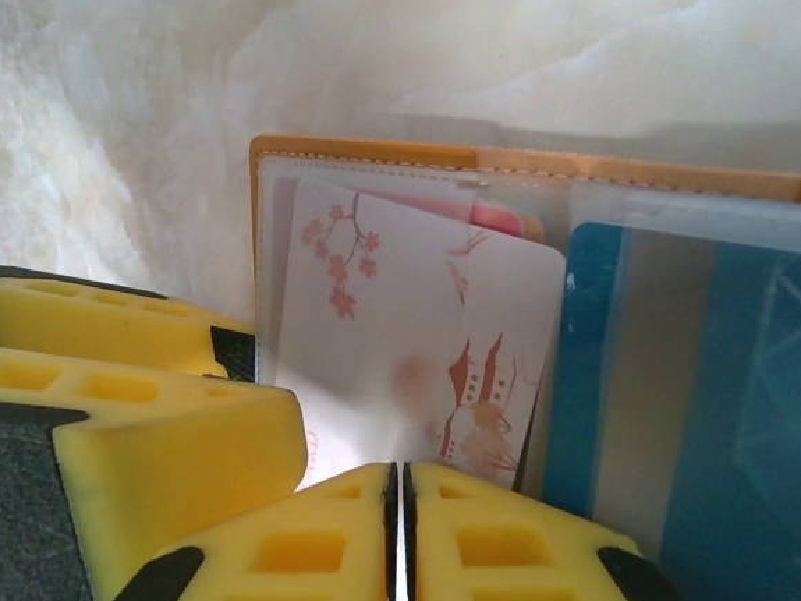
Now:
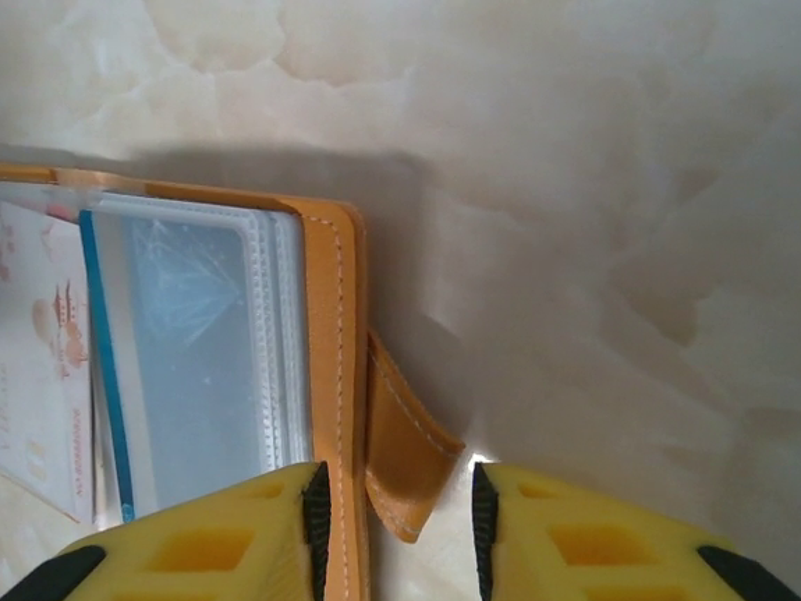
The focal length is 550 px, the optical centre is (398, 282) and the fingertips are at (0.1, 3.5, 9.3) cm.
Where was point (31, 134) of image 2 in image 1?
[406, 98]
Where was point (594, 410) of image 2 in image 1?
out of view
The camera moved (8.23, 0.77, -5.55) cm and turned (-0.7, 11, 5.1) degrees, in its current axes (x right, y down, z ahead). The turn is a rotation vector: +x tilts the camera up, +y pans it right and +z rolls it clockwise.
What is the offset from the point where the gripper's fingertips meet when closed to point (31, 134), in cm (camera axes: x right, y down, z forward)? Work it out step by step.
Same point in image 1: (406, 98)
Lens distortion: small
With the camera's turn undone = (406, 98) rotated by (0.7, -11, -5.1) degrees = (282, 92)
Shift in x = 282 - 31 = 251 px
Pixels from centre = 282 - 398 = -116 px
Depth = (focal length * move right - pixels from centre * move ahead) / shift = (550 * 8.23 - (-116) * (-5.55)) / 251 = (4526.5 - 643.8) / 251 = 3882.7 / 251 = 15.5 cm
Right of the camera ~ -10.5 cm
Down from the camera ~ -4.2 cm
From the fingertips = (right, down, depth) - fingertips = (-10.5, -4.2, 15.5) - (0.1, 3.5, 9.3) = (-10.6, -7.7, 6.2) cm
Between the fingers? no
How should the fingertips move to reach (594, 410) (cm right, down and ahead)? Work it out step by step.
Same point in image 1: out of view, so can't triangulate
Depth ~ 8.8 cm
Right of the camera = (x - centre x) * depth / focal length = (594 - 398) * 8.8 / 550 = 3.1 cm
Down from the camera = (y - centre y) * depth / focal length = (410 - 282) * 8.8 / 550 = 2.0 cm
From the fingertips = (right, down, depth) - fingertips = (3.1, 2.0, 8.8) - (0.1, 3.5, 9.3) = (3.0, -1.5, -0.5) cm
Between the fingers? maybe
